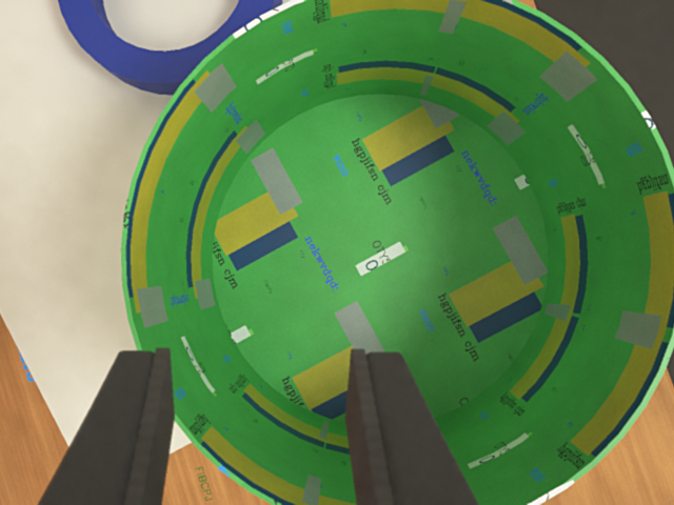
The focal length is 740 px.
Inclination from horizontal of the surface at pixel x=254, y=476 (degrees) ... 90
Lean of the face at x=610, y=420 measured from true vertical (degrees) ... 0
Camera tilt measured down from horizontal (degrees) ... 89
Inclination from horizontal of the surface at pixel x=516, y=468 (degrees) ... 89
